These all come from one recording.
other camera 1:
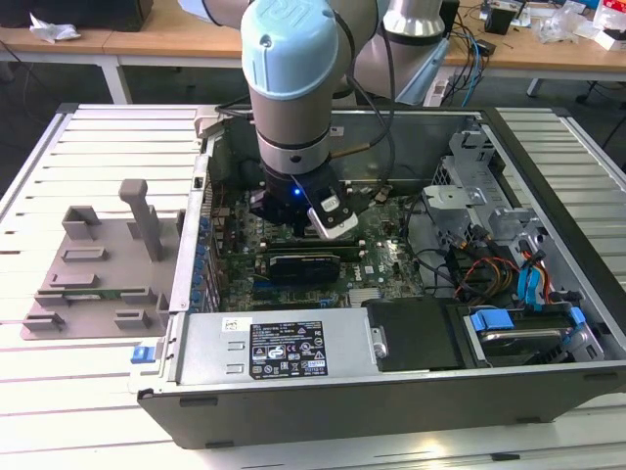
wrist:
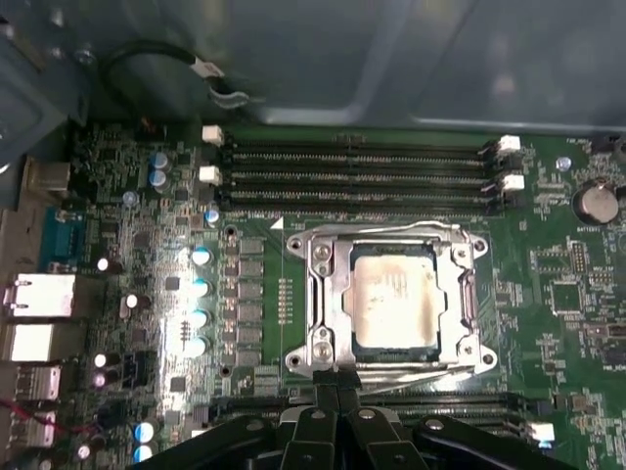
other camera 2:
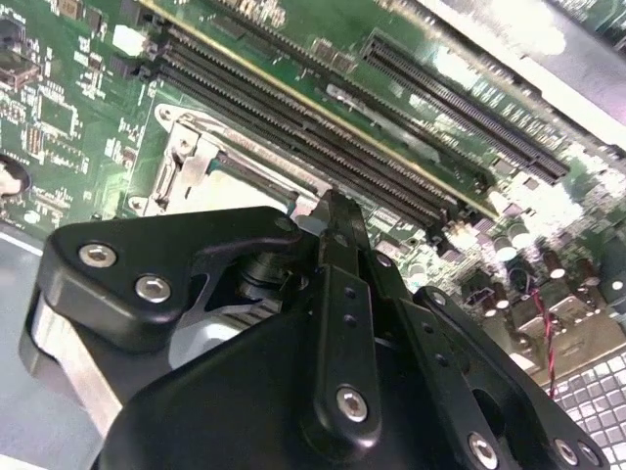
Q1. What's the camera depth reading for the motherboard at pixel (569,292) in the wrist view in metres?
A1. 0.200

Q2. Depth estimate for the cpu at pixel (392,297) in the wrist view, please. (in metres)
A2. 0.185

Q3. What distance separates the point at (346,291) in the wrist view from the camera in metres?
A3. 0.186

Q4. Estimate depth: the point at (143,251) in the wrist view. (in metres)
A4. 0.189

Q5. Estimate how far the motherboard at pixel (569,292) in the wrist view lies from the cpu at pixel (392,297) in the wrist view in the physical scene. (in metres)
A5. 0.097

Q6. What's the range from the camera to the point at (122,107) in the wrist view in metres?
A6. 0.170

